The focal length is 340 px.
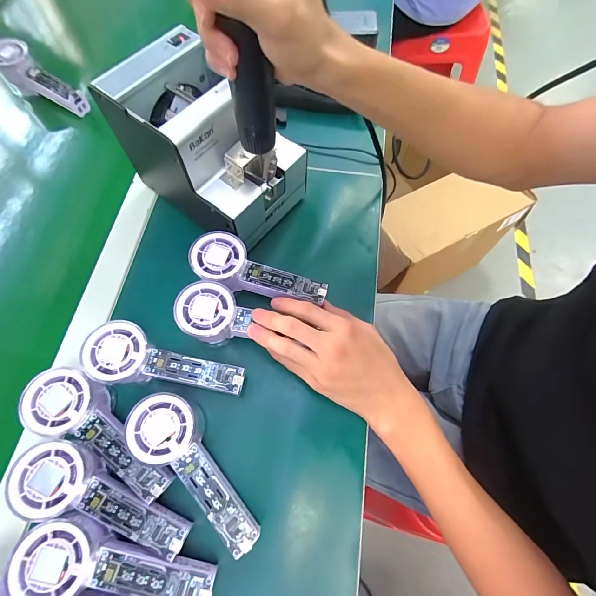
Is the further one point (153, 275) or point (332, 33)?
point (153, 275)

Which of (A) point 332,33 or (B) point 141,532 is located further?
(B) point 141,532

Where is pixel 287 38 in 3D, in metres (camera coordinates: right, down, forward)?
(-0.006, -0.157, 0.204)

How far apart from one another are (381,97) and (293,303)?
193 millimetres

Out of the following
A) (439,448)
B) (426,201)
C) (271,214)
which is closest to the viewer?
(439,448)

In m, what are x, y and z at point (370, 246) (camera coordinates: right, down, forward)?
(0.093, -0.066, 0.430)

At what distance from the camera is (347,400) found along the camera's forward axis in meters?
0.321

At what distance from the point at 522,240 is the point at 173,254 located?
1.373 meters

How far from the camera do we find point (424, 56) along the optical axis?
107.4 centimetres

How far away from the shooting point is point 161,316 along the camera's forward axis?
0.443m

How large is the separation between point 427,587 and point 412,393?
101.9cm

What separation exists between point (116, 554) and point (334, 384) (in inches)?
8.68

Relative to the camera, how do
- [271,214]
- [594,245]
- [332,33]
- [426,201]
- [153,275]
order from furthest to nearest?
1. [594,245]
2. [426,201]
3. [153,275]
4. [271,214]
5. [332,33]

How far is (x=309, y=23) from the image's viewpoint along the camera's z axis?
8.27 inches

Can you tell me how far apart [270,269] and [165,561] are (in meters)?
0.273

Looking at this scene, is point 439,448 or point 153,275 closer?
point 439,448

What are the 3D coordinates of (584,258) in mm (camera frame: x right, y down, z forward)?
(1106, -152, 1304)

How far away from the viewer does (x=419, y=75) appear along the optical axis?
0.279 metres

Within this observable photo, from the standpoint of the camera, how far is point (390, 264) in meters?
0.921

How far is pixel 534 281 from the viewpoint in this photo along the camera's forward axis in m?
1.290

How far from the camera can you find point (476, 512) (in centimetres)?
29.3

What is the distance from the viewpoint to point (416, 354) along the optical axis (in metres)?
0.542

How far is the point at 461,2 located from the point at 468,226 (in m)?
0.665
